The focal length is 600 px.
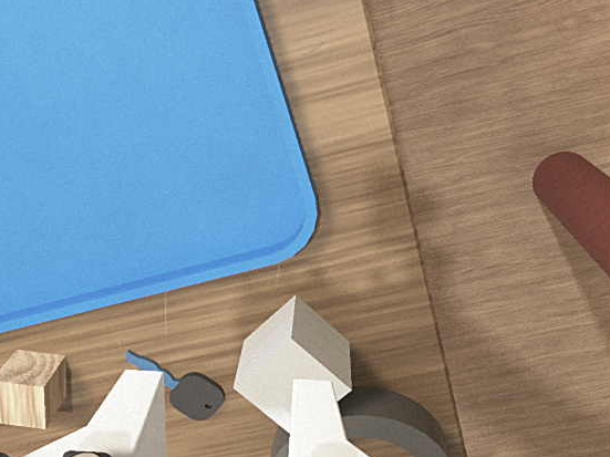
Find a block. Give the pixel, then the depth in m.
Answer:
[291,357], 0.289 m

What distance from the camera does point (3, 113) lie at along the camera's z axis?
0.936ft

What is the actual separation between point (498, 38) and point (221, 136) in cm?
68.9

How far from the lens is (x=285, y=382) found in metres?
0.295

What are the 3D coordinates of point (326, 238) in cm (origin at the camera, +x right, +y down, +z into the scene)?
(1.1, 0.5, 30.8)

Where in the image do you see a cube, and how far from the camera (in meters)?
(29, 388), 0.319 meters

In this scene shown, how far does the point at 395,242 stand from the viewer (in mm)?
308

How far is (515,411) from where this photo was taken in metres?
1.113

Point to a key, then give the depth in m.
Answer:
(186,388), 0.345 m

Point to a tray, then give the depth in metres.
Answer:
(86, 114), 0.284 metres

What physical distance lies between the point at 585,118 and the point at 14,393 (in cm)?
84.7

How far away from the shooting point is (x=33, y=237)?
311 millimetres

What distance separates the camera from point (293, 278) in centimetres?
31.8

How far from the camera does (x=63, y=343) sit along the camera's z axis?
13.40 inches

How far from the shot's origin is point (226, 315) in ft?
1.079

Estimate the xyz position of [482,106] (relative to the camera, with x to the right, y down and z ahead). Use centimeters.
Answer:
(26.4, -18.1, 89.4)
